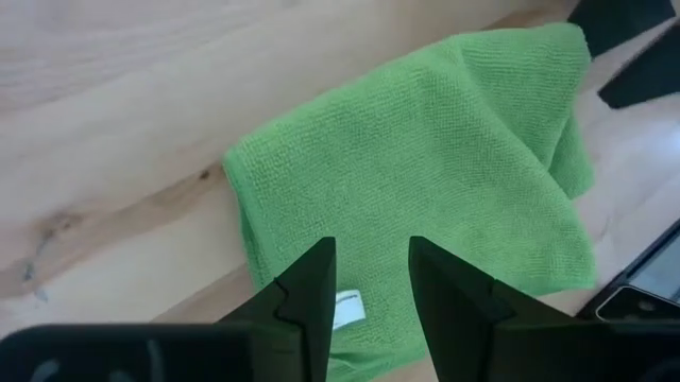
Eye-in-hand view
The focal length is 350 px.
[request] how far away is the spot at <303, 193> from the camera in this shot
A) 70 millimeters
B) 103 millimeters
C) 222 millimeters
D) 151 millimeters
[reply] D) 151 millimeters
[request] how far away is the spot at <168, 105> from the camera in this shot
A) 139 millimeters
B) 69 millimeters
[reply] A) 139 millimeters
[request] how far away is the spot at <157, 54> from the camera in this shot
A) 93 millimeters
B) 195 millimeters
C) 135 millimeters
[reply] C) 135 millimeters
